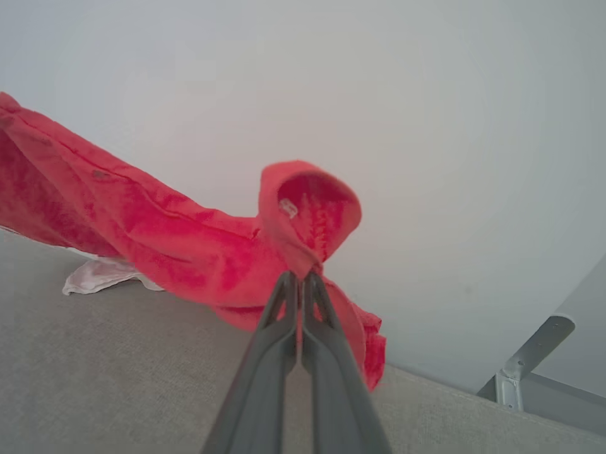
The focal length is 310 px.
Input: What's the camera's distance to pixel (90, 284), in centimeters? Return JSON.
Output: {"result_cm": 32.9}
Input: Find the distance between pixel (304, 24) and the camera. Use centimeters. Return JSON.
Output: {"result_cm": 30.9}
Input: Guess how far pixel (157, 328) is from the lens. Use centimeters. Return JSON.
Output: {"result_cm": 28.1}
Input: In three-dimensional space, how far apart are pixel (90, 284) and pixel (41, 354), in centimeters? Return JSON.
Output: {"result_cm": 8.8}
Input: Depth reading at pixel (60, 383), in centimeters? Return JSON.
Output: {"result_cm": 23.3}
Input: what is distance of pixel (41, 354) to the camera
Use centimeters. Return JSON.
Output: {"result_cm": 25.7}
